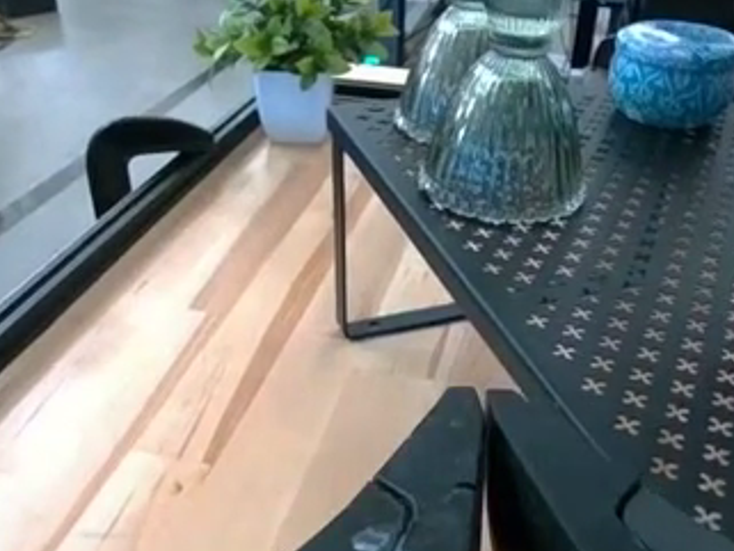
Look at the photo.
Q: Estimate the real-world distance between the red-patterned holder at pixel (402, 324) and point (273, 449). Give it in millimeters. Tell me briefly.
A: I don't see a red-patterned holder.
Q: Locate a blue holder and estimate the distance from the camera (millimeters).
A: (680, 76), 346 mm
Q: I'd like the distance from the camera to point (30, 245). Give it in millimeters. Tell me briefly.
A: Point (30, 245) sits about 2249 mm away.
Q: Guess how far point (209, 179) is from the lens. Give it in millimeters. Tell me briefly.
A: Somewhere near 623 mm.
